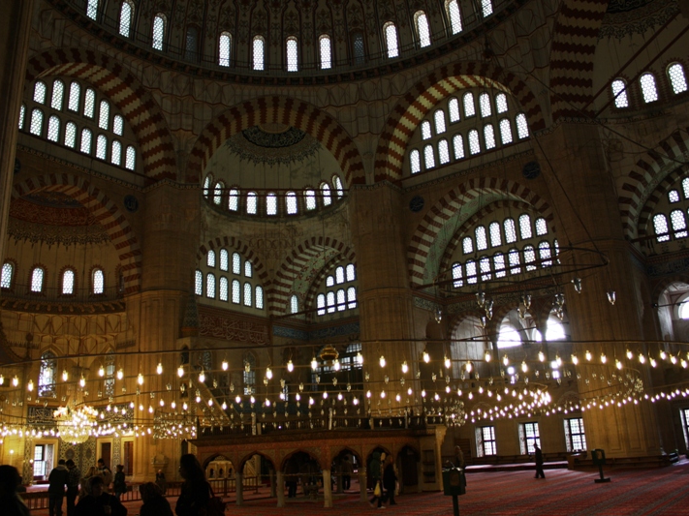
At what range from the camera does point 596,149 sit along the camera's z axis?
694 inches

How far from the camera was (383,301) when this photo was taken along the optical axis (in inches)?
796

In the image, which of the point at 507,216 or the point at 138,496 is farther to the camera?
the point at 507,216

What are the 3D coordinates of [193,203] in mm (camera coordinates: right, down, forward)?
(-4712, -1691, 20341)

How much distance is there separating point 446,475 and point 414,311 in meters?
13.4

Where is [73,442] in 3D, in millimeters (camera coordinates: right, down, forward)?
(-8157, 5562, 19548)

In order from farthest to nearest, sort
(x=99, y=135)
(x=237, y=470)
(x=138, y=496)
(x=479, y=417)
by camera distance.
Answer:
(x=479, y=417) → (x=99, y=135) → (x=138, y=496) → (x=237, y=470)

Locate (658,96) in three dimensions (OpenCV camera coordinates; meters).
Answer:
(9.75, -5.03, 20.59)

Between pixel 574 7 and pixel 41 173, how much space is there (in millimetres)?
15222

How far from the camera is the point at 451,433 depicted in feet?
79.0

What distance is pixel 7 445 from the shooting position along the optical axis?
65.8 ft

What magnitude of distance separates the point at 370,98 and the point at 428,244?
523 centimetres

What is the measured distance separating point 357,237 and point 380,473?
10.5 metres

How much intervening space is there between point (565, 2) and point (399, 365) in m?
11.1

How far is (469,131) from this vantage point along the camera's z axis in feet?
71.4

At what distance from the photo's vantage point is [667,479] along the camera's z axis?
1290 cm

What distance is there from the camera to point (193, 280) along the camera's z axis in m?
20.0

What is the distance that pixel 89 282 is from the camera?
2266cm

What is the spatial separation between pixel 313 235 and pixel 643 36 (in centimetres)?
1366

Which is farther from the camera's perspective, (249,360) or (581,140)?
(249,360)

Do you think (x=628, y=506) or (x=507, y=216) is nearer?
(x=628, y=506)

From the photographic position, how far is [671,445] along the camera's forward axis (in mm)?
21057

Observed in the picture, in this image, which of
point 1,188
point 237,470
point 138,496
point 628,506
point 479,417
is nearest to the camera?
point 1,188
